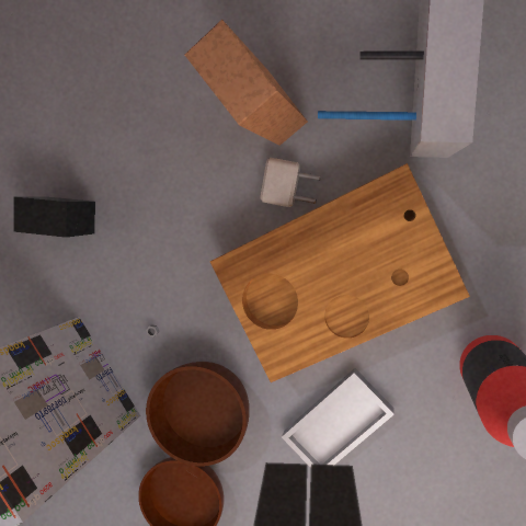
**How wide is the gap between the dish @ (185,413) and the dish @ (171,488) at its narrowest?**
approximately 7 millimetres

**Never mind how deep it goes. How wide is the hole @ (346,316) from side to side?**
approximately 35 millimetres

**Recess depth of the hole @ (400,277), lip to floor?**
approximately 6 millimetres

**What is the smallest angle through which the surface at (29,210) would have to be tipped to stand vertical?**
approximately 90°

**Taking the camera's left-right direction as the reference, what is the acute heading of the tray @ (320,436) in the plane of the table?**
approximately 45°

